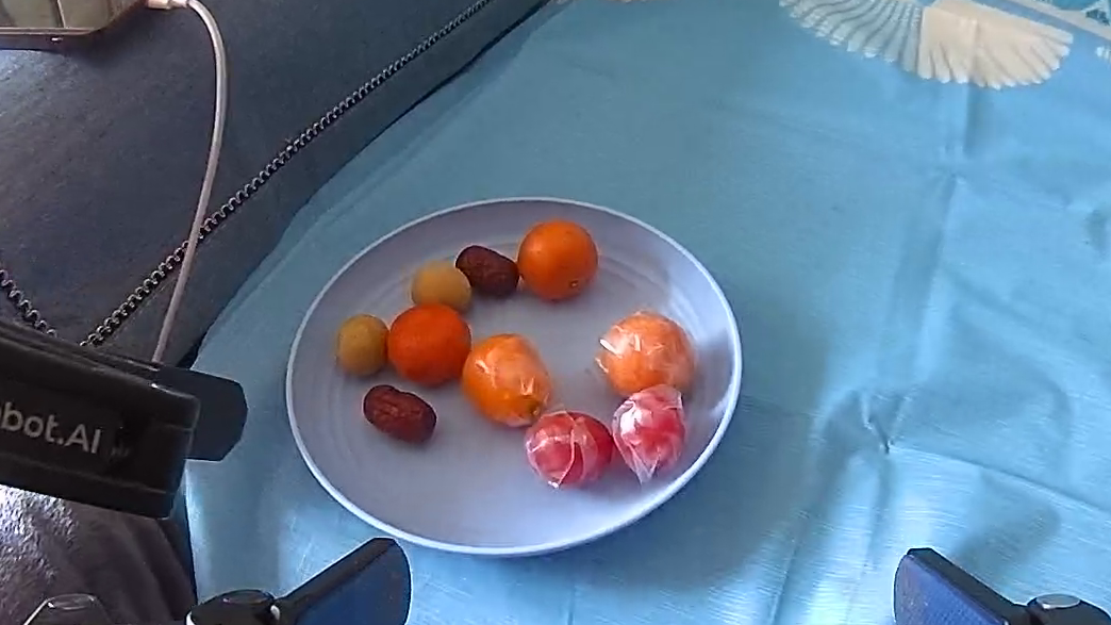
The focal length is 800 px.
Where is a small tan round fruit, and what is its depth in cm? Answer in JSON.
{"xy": [361, 341], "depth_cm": 34.4}
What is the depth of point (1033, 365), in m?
0.375
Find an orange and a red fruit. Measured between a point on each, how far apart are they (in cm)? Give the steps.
Orange: pixel (426, 336), depth: about 34.2 cm
Red fruit: pixel (567, 447), depth: about 31.0 cm
Difference across the image: about 8.0 cm
Depth difference = 34.2 - 31.0 = 3.2 cm
Total distance = sqrt(difference across the image^2 + depth difference^2) = sqrt(8.0^2 + 3.2^2) = 8.6 cm
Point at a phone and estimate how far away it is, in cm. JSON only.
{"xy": [35, 4], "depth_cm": 28.9}
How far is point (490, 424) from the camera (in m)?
0.341
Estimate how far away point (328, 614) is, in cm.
10.1
